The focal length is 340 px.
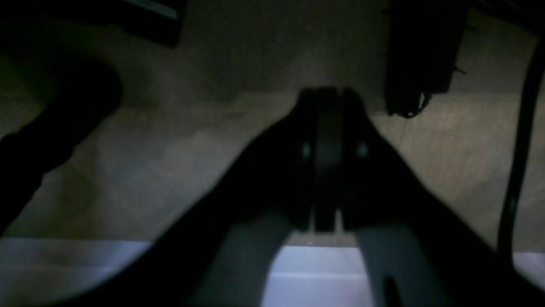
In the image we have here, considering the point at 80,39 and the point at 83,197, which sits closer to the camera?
the point at 80,39

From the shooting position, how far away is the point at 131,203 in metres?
0.836

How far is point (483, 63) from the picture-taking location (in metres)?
0.500

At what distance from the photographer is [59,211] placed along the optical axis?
89.8cm

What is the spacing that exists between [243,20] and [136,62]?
19.8cm

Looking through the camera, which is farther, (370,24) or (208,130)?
(208,130)

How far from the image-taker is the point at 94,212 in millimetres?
880

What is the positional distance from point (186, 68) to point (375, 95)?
1.019 ft

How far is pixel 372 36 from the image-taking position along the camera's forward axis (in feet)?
1.563

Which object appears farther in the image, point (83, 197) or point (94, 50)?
point (83, 197)

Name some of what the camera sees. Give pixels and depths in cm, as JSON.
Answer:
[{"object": "wood-grain floor", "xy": [177, 166], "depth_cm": 72.7}]

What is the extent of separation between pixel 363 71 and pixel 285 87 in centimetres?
12.8

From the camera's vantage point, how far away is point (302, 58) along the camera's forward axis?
1.704 ft

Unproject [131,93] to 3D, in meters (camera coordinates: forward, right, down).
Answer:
(0.617, -0.237, -0.104)

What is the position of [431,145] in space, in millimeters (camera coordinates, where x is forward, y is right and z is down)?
(624, 308, -16)

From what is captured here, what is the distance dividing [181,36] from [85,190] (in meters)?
0.480

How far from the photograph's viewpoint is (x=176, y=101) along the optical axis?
0.614 meters

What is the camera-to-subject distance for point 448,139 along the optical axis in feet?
2.001
